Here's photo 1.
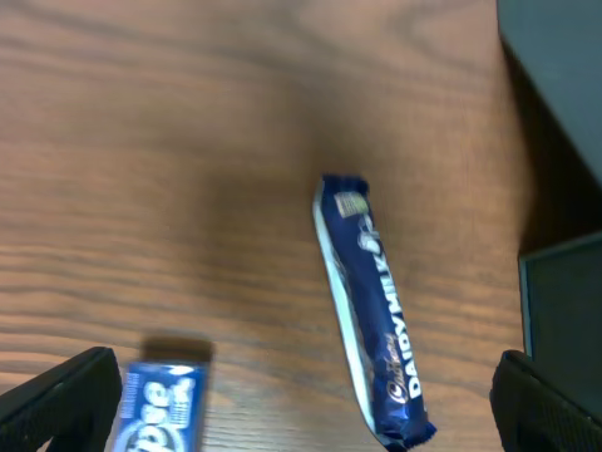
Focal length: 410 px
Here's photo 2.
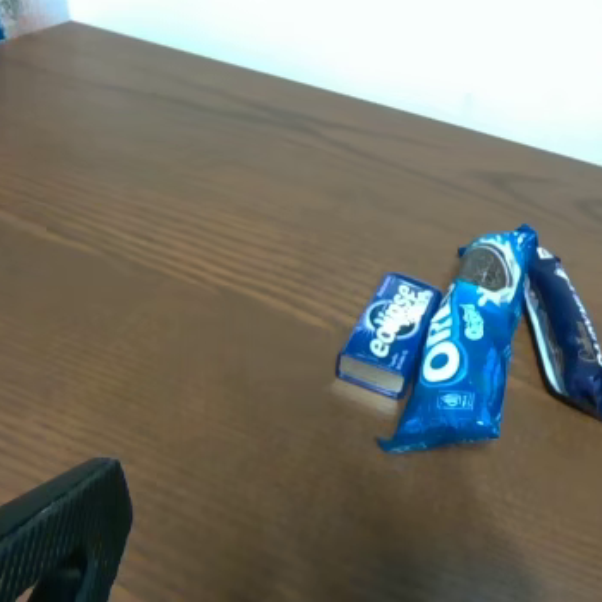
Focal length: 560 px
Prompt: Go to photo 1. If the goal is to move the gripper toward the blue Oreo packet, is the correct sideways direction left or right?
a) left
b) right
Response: a)

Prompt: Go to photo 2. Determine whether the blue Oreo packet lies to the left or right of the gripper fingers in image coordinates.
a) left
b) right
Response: b)

